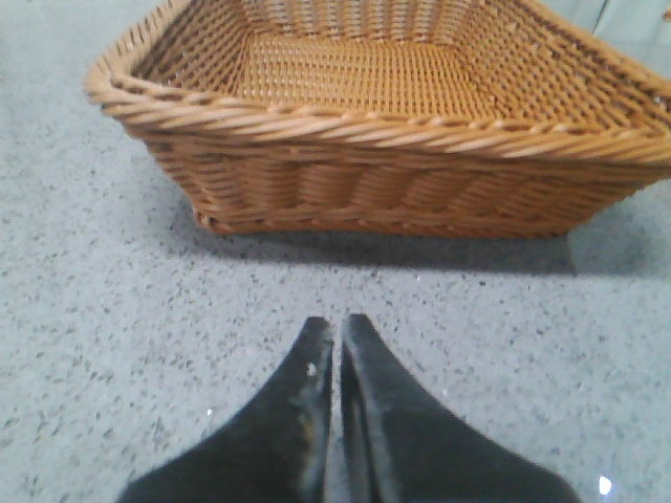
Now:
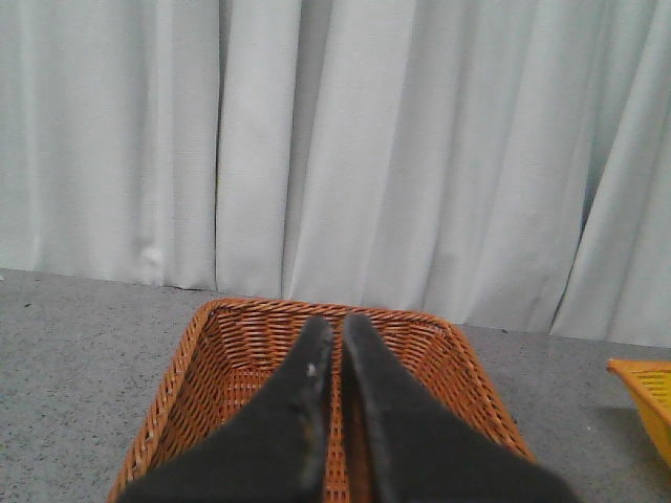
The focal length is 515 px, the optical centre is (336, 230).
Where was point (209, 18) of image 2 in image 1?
out of view
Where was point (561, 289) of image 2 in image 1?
out of view
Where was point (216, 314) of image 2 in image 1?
out of view
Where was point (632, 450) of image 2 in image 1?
out of view
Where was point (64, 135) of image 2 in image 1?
out of view
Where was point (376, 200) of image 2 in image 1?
out of view
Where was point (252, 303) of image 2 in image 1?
out of view
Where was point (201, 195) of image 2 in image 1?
out of view
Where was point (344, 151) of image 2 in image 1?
out of view
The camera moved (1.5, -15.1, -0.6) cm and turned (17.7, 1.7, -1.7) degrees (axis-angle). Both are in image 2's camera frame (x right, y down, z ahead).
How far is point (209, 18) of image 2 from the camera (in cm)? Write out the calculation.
Same point in image 1: out of view, so can't triangulate
Depth by eye ≈ 54.9 cm
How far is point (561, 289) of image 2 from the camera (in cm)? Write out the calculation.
Same point in image 1: out of view, so can't triangulate
Depth by eye ≈ 64.0 cm
